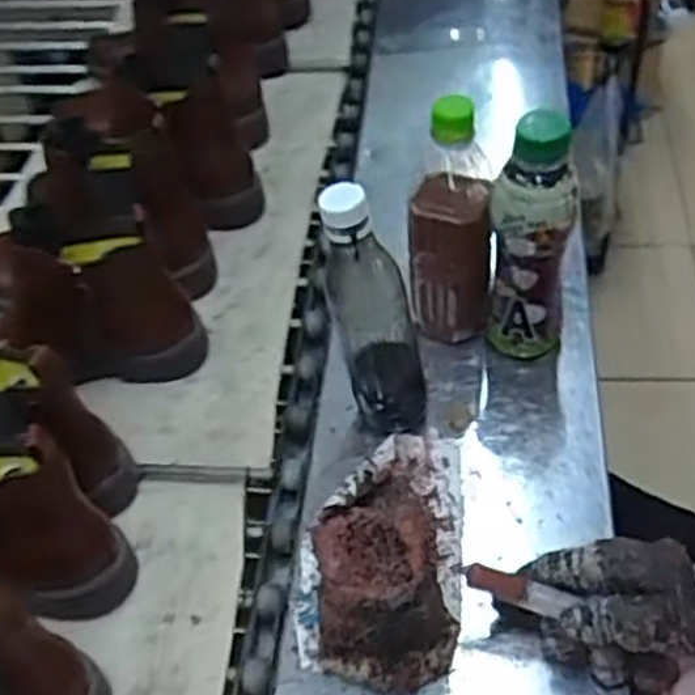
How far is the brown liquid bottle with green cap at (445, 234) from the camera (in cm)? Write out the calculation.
Edges: (451, 93), (446, 344)
Actual size ≈ 19.9 cm
Apparent size = √((451 − 446)² + (344 − 93)²) = 251 px
Focal length ≈ 850 px
Distance from the camera = focal length × actual size ÷ apparent size = 850 × 19.9 ÷ 251 = 67.4 cm
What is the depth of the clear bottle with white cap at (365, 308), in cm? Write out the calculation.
Edges: (337, 182), (399, 434)
Actual size ≈ 18.6 cm
Apparent size = √((399 − 337)² + (434 − 182)²) = 260 px
Distance from the camera = focal length × actual size ÷ apparent size = 850 × 18.6 ÷ 260 = 60.8 cm
